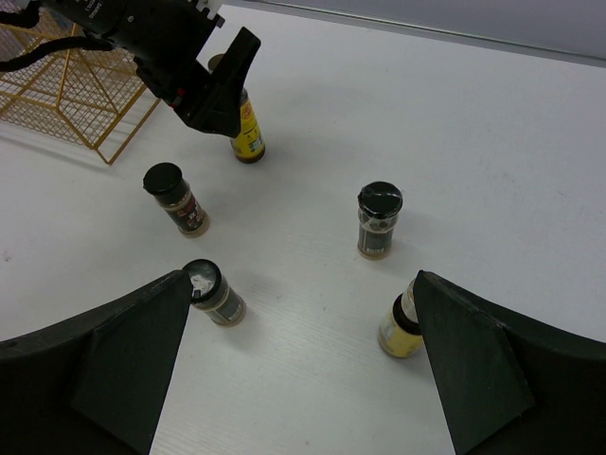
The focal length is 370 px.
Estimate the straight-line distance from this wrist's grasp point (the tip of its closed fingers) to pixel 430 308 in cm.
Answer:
5.0

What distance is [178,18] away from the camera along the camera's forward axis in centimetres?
30.9

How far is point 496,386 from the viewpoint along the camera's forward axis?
8.3cm

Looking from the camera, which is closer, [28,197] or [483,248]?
[483,248]

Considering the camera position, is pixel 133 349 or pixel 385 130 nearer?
pixel 133 349

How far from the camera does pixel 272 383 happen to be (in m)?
0.378

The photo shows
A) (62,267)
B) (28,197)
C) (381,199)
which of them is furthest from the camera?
(28,197)

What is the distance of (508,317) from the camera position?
0.093 m

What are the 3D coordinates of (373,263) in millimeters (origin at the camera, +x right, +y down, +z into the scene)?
(84, 43, 427)

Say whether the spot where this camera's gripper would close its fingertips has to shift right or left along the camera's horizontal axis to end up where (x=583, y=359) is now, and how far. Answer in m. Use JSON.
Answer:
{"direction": "right", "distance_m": 0.044}

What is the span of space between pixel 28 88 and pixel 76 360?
0.729 metres

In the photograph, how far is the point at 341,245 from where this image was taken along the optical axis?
442 mm

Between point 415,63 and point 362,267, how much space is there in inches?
13.71

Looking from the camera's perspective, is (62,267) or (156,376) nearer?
(156,376)

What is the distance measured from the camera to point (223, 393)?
377 millimetres

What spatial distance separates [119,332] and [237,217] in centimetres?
38.2

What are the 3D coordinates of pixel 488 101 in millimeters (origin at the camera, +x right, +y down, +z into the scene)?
(267, -176, 524)

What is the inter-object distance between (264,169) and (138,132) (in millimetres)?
213

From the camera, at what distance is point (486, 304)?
102 mm

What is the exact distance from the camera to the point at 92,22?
0.270 metres

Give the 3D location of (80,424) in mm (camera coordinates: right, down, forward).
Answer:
(-47, 42, 79)

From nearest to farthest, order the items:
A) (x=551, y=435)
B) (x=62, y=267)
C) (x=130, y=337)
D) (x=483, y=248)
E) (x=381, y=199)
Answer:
(x=551, y=435) < (x=130, y=337) < (x=381, y=199) < (x=483, y=248) < (x=62, y=267)

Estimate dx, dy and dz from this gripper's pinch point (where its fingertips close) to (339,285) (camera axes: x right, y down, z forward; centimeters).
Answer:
(4.4, 4.6, 27.0)

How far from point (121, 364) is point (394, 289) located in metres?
0.351

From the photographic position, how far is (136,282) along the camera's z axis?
17.49 inches

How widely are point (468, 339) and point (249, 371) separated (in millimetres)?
326

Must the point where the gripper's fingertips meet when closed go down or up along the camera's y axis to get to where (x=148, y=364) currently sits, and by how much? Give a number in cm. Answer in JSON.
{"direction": "down", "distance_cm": 2.1}
